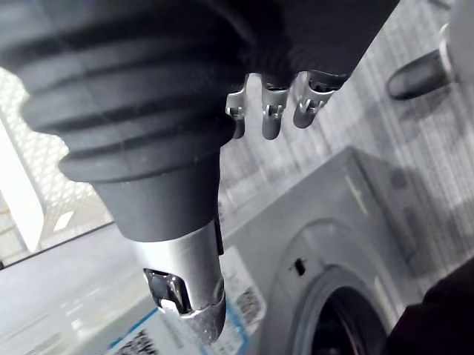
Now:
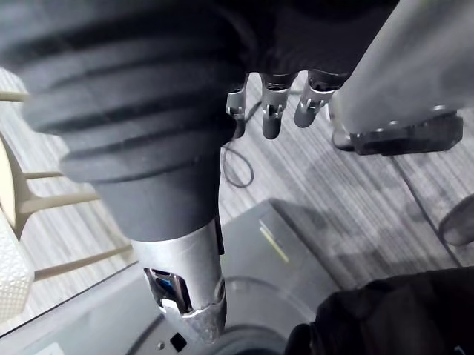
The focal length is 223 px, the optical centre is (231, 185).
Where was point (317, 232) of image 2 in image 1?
[393, 191]
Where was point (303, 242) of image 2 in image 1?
[372, 199]
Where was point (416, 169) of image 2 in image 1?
out of view
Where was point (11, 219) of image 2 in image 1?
hidden
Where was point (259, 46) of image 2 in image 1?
on the gripper
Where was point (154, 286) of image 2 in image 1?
on the gripper
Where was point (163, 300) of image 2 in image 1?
on the gripper
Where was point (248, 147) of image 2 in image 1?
hidden
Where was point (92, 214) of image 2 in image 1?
hidden
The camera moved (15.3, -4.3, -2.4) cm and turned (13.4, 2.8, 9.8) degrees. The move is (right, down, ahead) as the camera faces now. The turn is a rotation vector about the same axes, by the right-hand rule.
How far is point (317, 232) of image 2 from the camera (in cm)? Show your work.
Same point in image 1: (393, 191)
Lens distortion: small
Without the rotation = (393, 191) rotated by (-13.4, -2.8, -9.8) degrees = (383, 216)
Disparity in x = 383 - 317 = 66 px
Pixels from centre = 383 - 231 = 152 px
Depth = (focal length * move right - pixels from centre * move ahead) / disparity = (223 * 15.3 - 152 * (-2.4)) / 66 = (3411.9 - (-364.8)) / 66 = 3776.7 / 66 = 57.2 cm
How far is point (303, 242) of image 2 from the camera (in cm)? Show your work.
Same point in image 1: (372, 199)
Lens distortion: small
Without the rotation = (372, 199) rotated by (-13.4, -2.8, -9.8) degrees = (366, 228)
Disparity in x = 366 - 303 = 63 px
Pixels from centre = 366 - 231 = 135 px
Depth = (focal length * move right - pixels from centre * move ahead) / disparity = (223 * 15.3 - 135 * (-2.4)) / 63 = (3411.9 - (-324)) / 63 = 3735.9 / 63 = 59.3 cm
